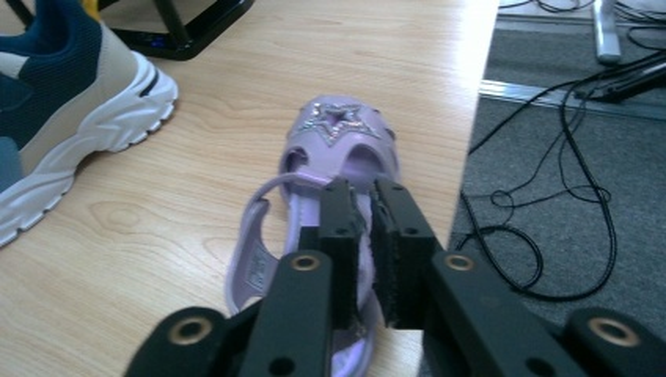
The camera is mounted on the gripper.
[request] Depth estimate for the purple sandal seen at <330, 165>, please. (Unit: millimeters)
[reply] 168 millimeters
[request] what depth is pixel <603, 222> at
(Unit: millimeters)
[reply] 852 millimeters
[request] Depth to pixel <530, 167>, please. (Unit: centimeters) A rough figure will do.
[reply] 99 centimeters
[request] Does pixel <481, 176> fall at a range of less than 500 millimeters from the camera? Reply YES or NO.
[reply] NO
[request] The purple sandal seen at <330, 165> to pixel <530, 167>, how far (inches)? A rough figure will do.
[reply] 39 inches
